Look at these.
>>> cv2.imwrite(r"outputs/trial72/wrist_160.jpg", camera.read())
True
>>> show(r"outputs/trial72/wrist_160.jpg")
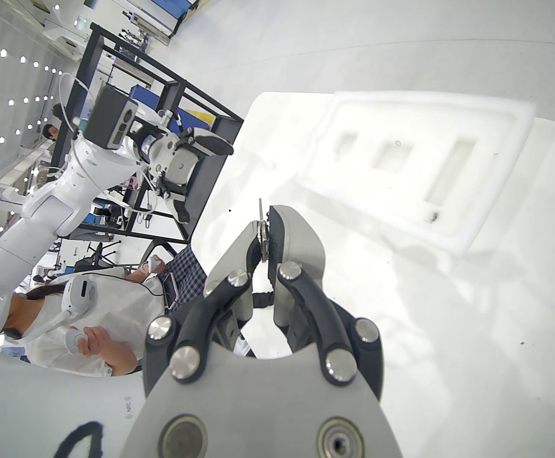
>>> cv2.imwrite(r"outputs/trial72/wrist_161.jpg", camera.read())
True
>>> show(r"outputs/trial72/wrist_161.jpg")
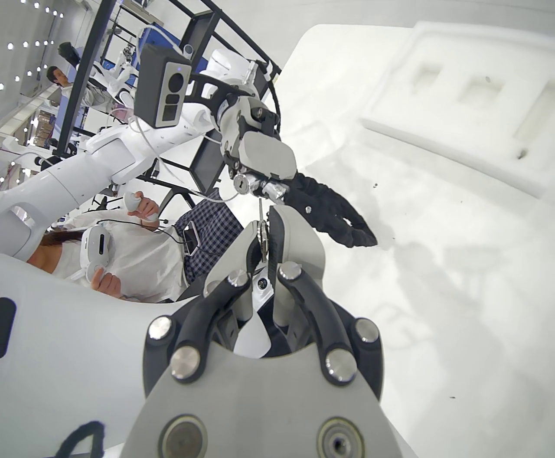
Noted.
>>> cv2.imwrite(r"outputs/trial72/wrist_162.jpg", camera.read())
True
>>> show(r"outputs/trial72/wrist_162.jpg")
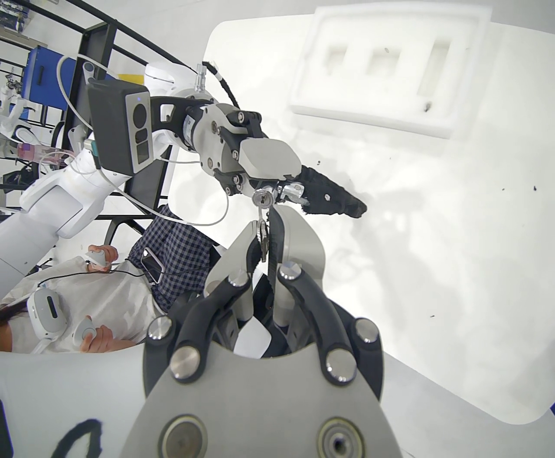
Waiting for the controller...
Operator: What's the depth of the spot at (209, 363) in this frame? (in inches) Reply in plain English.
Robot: Roughly 2.3 in from the viewpoint.
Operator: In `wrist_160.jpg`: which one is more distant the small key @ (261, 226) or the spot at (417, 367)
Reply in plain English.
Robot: The spot at (417, 367).
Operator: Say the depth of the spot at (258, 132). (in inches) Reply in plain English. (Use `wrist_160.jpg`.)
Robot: About 25.1 in.
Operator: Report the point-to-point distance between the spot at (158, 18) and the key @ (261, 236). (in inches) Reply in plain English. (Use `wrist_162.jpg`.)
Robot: Roughly 104.4 in.
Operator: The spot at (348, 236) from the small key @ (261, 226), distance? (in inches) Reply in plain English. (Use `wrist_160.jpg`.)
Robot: 11.7 in or so.
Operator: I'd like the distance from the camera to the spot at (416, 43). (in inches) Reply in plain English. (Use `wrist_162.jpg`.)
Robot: 12.6 in or so.
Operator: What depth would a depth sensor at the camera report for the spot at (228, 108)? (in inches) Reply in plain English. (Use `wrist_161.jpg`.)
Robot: I'd say 9.8 in.
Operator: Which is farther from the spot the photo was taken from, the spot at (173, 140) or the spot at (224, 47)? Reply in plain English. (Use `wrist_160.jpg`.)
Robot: The spot at (224, 47) is further.
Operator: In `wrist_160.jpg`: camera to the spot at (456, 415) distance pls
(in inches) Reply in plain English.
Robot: I'd estimate 8.7 in.
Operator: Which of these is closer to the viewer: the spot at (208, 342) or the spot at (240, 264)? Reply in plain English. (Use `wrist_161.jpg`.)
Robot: The spot at (208, 342) is nearer the lens.
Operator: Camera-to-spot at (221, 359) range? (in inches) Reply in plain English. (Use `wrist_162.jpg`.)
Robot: I'd say 2.4 in.
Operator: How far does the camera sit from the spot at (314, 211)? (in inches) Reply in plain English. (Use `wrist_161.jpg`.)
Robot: Estimated at 8.1 in.
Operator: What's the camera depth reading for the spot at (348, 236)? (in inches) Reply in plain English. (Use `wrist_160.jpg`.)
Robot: About 14.7 in.
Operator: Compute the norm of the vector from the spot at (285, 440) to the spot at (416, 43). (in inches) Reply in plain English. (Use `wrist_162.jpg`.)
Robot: About 20.1 in.
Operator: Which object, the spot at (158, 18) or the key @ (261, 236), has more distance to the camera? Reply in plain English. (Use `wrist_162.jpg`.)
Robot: It would be the spot at (158, 18).
